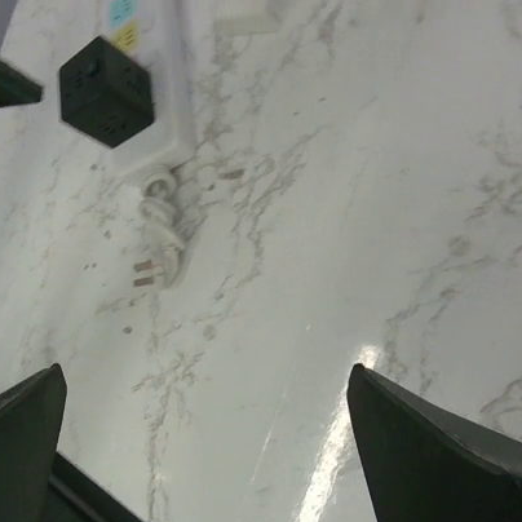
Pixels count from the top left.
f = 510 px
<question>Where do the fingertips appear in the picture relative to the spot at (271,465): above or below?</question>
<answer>above</answer>
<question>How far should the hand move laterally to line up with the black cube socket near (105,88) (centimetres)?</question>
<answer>left: 8.1</answer>
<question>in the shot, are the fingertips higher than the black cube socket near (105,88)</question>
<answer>no</answer>
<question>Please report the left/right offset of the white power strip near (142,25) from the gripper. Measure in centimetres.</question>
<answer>left: 6.1</answer>
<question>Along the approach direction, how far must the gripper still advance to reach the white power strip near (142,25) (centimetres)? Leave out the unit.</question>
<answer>44.1</answer>
